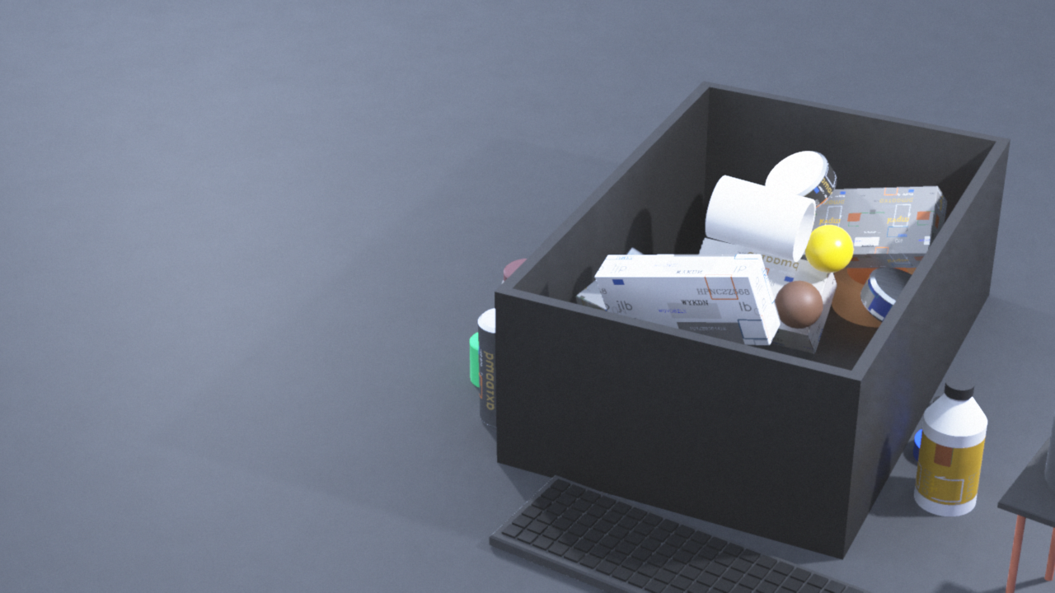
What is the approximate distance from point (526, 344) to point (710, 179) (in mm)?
591

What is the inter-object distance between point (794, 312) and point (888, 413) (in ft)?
0.788

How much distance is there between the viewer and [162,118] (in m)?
2.916

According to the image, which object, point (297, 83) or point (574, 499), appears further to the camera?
point (297, 83)

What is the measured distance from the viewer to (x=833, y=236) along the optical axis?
2.255 m

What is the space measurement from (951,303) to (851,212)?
0.189 m

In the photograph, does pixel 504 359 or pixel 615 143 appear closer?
pixel 504 359

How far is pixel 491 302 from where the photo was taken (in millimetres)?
2439

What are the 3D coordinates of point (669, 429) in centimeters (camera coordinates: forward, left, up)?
(200.8, -14.8, -13.9)

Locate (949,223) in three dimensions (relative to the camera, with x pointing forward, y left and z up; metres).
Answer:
(2.153, -0.473, 0.082)

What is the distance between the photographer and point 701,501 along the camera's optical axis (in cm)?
203.4

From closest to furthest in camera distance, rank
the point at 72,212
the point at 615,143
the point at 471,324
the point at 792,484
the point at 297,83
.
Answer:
the point at 792,484
the point at 471,324
the point at 72,212
the point at 615,143
the point at 297,83

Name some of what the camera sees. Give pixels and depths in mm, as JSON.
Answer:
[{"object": "can", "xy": [804, 177], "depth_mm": 2345}]

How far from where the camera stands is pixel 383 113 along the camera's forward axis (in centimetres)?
292.8

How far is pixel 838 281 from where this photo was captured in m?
2.387

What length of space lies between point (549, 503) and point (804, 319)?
405 mm

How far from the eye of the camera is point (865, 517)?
2.042 m

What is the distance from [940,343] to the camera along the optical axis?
2.219 meters
